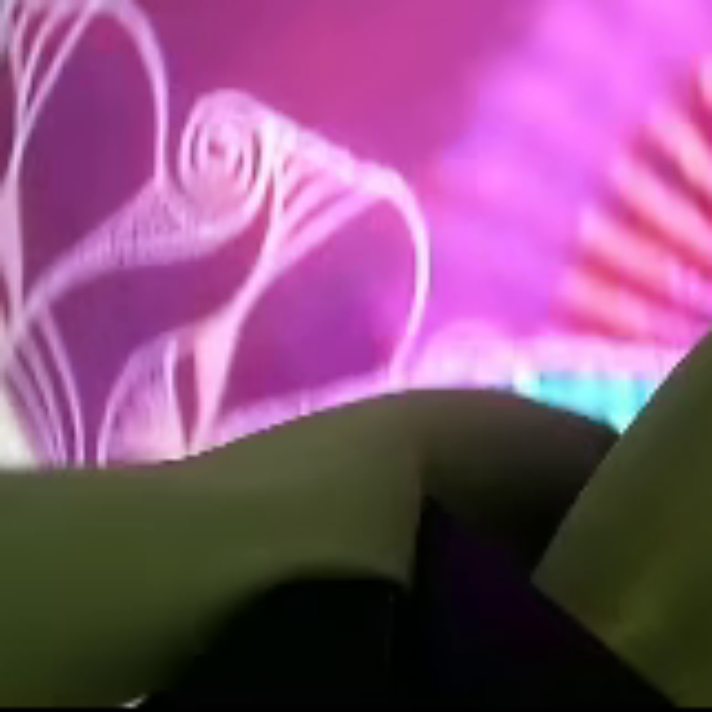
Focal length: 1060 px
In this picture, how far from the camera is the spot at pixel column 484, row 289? 10.8 in
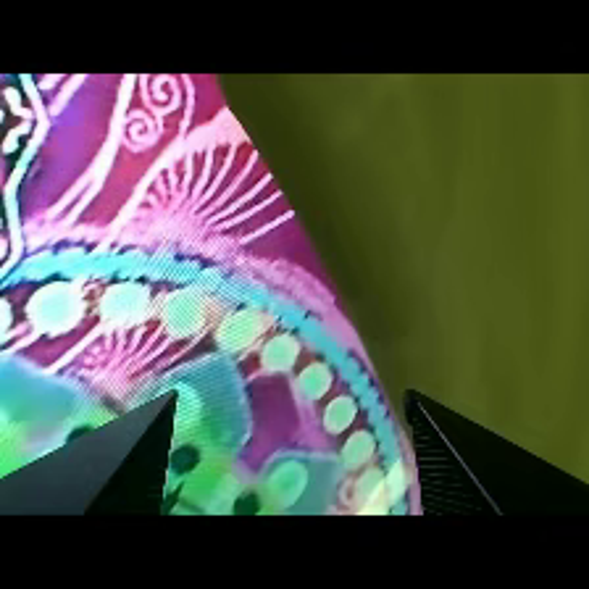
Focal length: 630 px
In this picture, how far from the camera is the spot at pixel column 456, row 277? 9.8 in
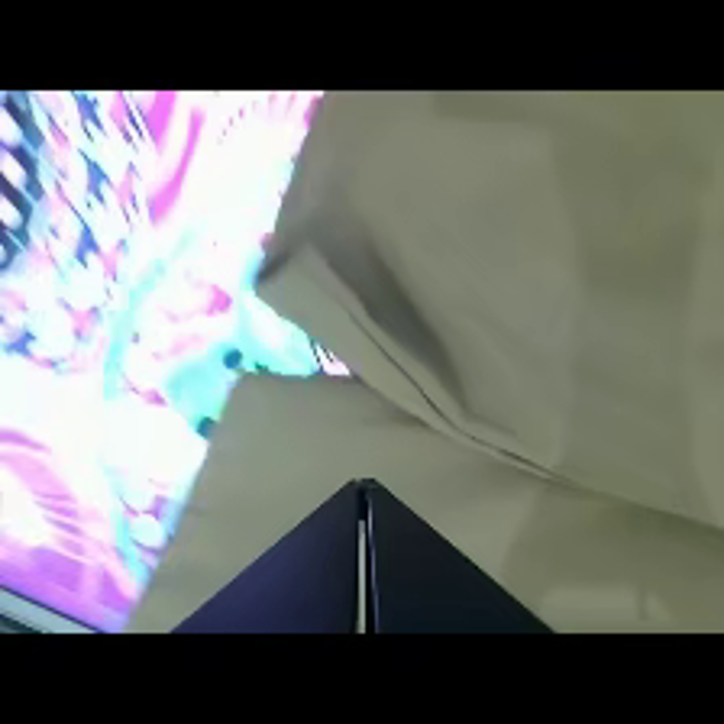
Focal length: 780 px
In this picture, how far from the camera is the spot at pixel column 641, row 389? 13.6 in
